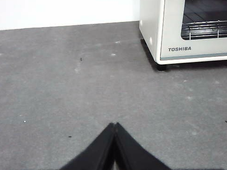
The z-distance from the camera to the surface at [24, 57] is 512 mm.
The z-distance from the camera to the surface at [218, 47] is 383 mm.
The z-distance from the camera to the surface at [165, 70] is 422 mm.
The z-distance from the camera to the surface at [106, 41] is 568 mm.
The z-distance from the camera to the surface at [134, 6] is 682 mm.
